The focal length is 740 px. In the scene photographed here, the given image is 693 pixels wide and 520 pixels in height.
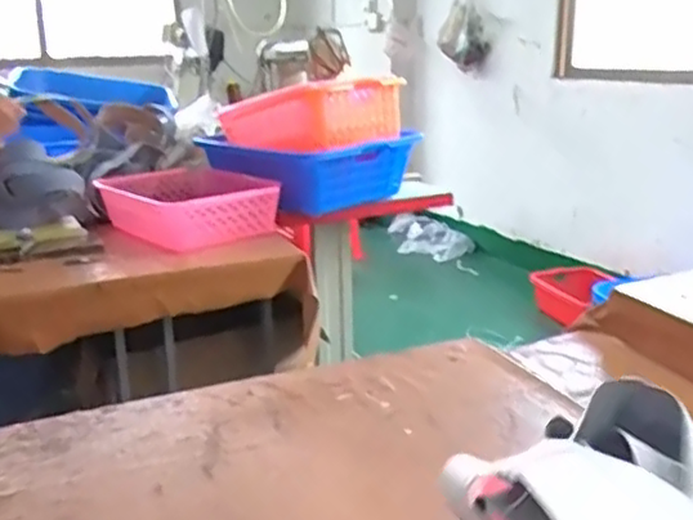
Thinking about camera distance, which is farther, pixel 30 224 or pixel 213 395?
pixel 30 224

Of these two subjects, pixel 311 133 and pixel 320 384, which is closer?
pixel 320 384

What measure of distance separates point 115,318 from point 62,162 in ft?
1.679

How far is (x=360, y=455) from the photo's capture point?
79.7 cm

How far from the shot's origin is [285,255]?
5.000 feet

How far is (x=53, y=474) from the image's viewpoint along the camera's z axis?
79.9cm

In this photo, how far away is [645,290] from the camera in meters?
1.092

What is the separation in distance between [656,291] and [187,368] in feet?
3.493

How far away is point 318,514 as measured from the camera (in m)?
0.695

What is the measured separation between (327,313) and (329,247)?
19.2 centimetres

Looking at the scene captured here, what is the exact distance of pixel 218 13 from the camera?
227.4 centimetres

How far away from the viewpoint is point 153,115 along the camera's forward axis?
202.6 centimetres

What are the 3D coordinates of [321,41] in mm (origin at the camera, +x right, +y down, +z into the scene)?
(-65, -567, 1930)

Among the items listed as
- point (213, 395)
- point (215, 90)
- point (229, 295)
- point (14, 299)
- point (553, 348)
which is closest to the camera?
point (213, 395)

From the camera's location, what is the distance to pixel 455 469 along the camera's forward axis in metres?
0.484

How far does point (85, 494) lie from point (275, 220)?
98.7 centimetres

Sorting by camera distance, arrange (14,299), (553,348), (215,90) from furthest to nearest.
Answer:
(215,90), (14,299), (553,348)

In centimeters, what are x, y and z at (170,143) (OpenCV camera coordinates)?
(-46.4, -30.7, 196.1)

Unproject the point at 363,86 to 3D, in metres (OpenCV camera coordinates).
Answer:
(0.038, -0.382, 1.642)

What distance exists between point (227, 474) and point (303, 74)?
158.5cm

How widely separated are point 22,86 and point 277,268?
1.311m

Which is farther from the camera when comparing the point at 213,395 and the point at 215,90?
the point at 215,90

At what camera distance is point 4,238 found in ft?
5.046
